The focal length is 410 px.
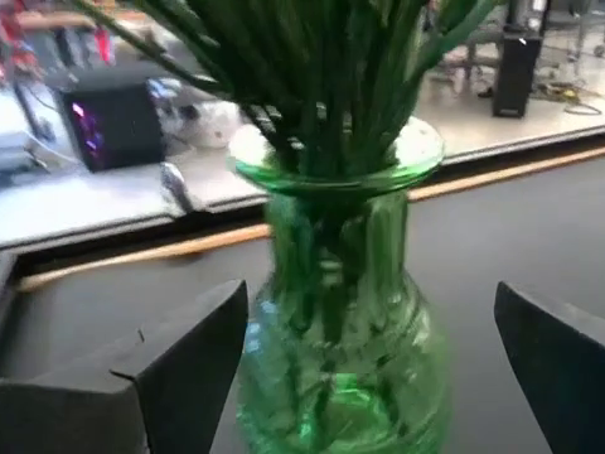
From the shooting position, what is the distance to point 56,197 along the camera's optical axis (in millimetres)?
2492

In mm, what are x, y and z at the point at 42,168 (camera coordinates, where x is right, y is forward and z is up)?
(-1714, 2850, 387)

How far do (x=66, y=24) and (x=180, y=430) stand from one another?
3.495 metres

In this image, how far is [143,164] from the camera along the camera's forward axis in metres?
2.824

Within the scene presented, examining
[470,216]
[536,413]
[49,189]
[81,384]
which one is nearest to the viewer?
[81,384]

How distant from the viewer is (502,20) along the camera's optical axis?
11.444ft

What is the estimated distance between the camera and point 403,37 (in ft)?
0.279

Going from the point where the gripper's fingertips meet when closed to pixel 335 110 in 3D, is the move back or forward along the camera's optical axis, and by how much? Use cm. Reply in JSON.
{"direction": "back", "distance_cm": 1.9}

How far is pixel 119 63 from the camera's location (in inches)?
107.45

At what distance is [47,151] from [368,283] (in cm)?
342.4

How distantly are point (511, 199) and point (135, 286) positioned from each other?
0.299 meters

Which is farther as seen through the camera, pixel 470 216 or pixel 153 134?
pixel 153 134

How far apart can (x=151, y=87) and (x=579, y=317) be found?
115.71 inches

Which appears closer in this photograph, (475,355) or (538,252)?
(475,355)

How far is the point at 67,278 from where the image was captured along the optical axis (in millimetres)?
290

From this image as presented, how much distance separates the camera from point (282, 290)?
11.9 centimetres

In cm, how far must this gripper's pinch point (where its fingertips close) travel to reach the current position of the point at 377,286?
0.7

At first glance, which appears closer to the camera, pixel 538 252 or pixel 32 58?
pixel 538 252

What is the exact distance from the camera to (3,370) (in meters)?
0.224

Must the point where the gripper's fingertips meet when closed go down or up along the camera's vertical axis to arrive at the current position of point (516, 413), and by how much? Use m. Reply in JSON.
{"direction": "down", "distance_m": 0.064}

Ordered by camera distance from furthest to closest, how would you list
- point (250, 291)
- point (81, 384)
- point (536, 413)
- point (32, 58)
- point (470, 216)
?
1. point (32, 58)
2. point (470, 216)
3. point (250, 291)
4. point (536, 413)
5. point (81, 384)

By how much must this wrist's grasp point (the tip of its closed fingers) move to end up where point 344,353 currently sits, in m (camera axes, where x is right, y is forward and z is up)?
(-0.008, 0.011, -0.017)

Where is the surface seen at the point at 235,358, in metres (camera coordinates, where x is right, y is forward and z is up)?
(-0.016, 0.097, -0.031)

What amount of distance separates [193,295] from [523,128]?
3339 mm

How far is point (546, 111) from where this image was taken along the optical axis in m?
3.248

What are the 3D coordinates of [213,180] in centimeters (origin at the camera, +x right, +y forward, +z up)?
(-53.3, 254.1, 27.9)

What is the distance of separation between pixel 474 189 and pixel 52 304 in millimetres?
331
